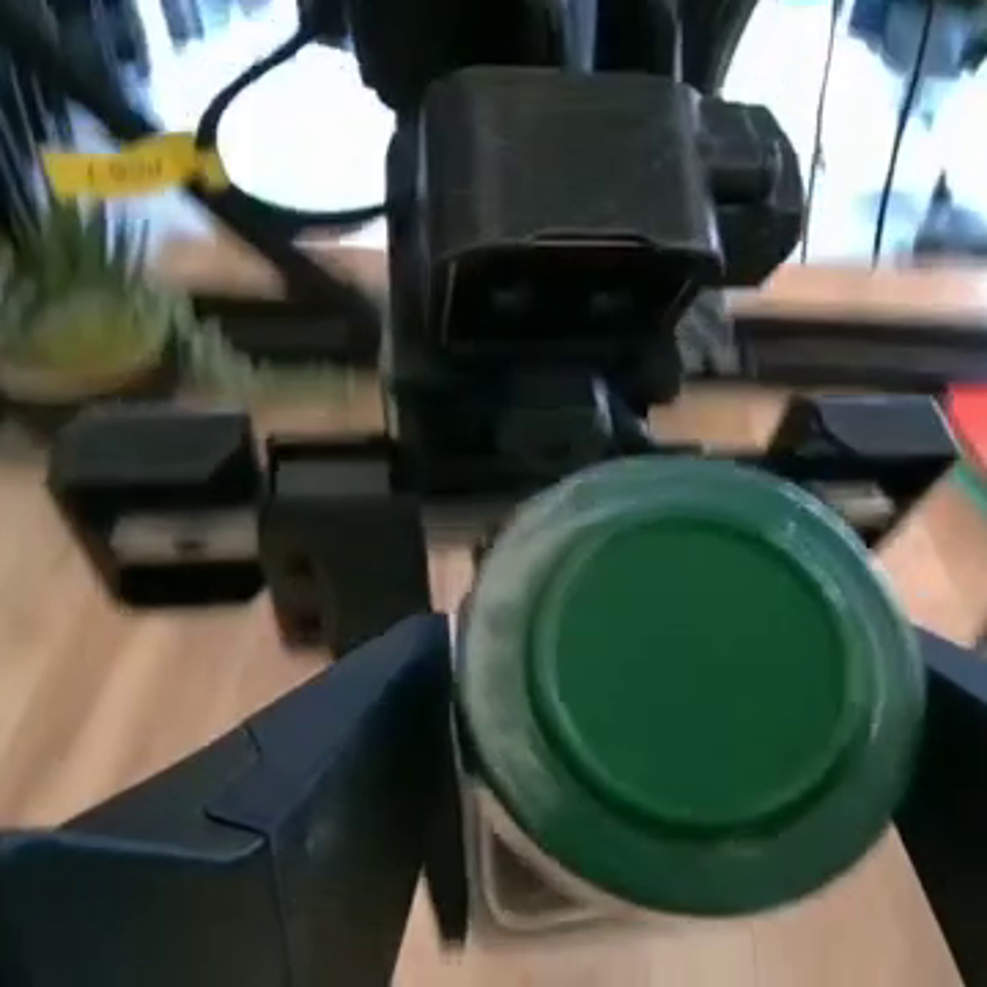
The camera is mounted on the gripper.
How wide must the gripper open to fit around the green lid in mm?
Close to 43 mm.
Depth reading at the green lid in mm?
Depth: 79 mm.
